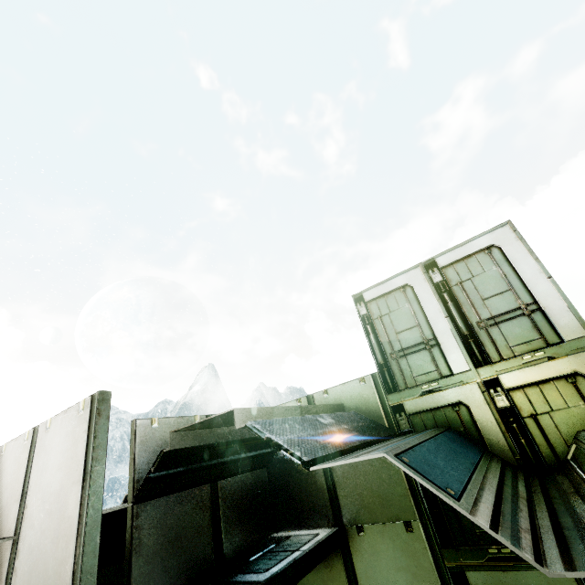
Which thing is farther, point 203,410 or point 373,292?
point 203,410

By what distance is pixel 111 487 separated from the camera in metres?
54.8

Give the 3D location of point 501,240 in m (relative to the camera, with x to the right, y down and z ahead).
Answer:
(4.16, -1.03, 5.82)

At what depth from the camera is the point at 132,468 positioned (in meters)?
5.10

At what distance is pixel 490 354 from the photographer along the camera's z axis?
5.44 m

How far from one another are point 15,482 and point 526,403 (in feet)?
26.6

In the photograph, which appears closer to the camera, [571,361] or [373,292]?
[571,361]

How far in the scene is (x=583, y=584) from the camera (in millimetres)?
4082

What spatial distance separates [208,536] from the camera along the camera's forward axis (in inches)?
221

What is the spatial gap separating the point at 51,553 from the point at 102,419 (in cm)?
141

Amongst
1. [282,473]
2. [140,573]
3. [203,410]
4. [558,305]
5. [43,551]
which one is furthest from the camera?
[203,410]

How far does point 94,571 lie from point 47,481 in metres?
1.49

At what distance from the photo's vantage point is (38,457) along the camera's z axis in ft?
13.2

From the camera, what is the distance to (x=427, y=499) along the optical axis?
5410 millimetres

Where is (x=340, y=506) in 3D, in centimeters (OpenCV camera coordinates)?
(102, 455, 621)

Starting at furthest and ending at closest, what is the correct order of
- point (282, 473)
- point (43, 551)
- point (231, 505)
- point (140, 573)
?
point (282, 473) → point (231, 505) → point (140, 573) → point (43, 551)

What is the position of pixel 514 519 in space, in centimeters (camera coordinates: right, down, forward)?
(202, 207, 266)

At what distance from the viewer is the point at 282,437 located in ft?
12.4

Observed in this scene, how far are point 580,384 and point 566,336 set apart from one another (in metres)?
0.76

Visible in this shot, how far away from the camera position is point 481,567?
15.5ft

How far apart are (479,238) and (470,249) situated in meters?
0.29

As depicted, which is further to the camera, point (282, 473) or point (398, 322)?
point (282, 473)

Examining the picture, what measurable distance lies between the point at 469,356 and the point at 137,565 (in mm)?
6623
